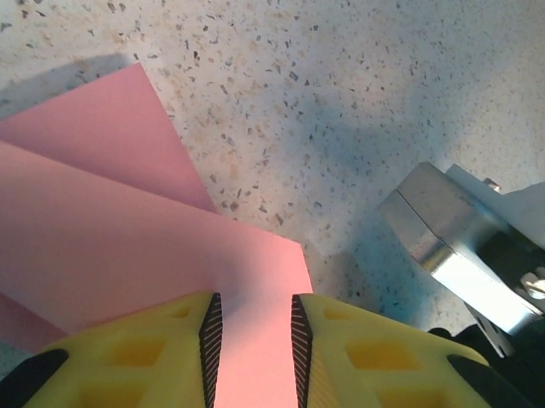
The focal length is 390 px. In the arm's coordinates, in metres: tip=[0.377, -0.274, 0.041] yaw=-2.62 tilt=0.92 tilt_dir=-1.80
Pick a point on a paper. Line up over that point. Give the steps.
Paper: at (85, 249)
Spot straight below the gripper: (218, 301)
Error right in the image ≈ -0.036 m
Error up in the image ≈ 0.016 m
Image right, in the arm's axes = (cos(yaw), sin(yaw)) = (cos(-2.62), sin(-2.62)) = (-0.867, -0.498)
Image up, in the arm's axes = (-sin(yaw), cos(yaw)) = (0.498, -0.867)
Move = error right * image right + error up * image up = -0.036 * (-0.867, -0.498) + 0.016 * (0.498, -0.867) = (0.039, 0.004) m
Target = tip + move = (0.377, -0.274) + (0.039, 0.004) = (0.416, -0.270) m
Length of the move = sqrt(0.039^2 + 0.004^2) = 0.039 m
Lined up to begin with (within 0.02 m)? 0.039 >= 0.02, so no
